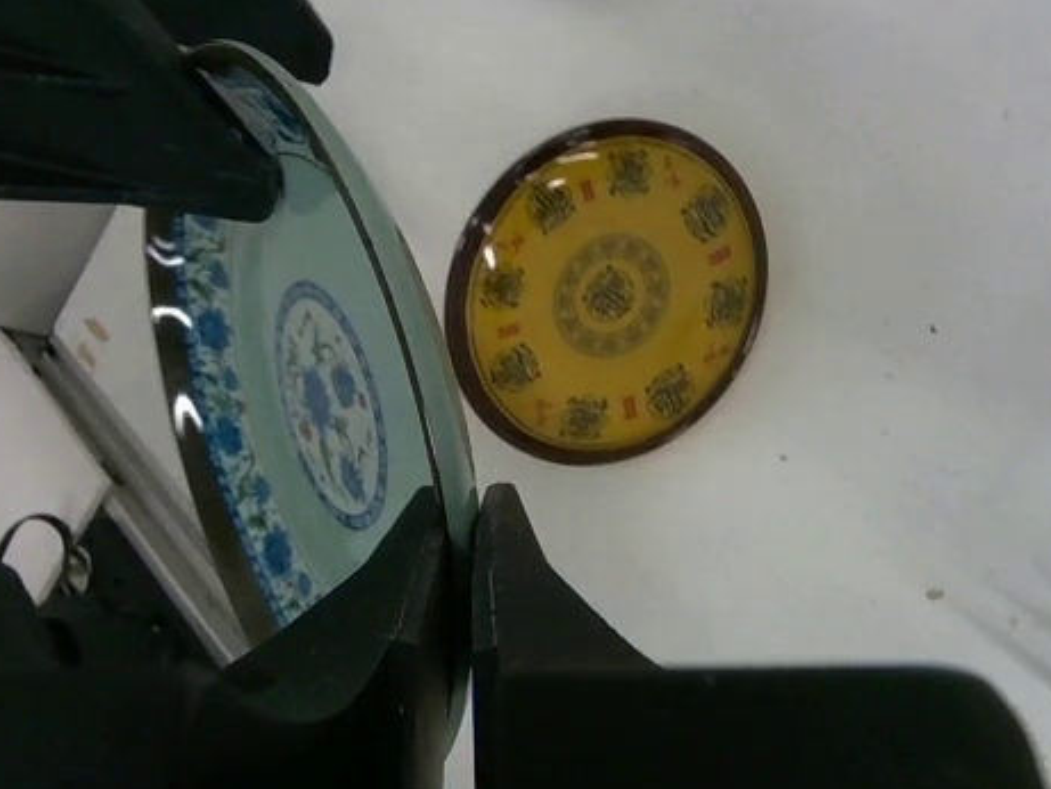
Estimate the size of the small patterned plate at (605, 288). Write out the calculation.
Physical size: about 14.6 cm
Edge pixels: (607, 121), (607, 459)
Apparent size = 459 - 121 = 338 px
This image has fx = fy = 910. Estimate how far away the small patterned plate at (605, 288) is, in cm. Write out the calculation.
Distance = focal length * physical size / apparent size = 910 * 14.6 / 338 = 39.3 cm
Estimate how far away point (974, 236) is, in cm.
32.1
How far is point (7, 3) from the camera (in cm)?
15.1
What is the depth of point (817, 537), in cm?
33.2
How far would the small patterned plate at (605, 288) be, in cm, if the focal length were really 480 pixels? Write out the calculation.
Distance = focal length * physical size / apparent size = 480 * 14.6 / 338 = 20.7 cm
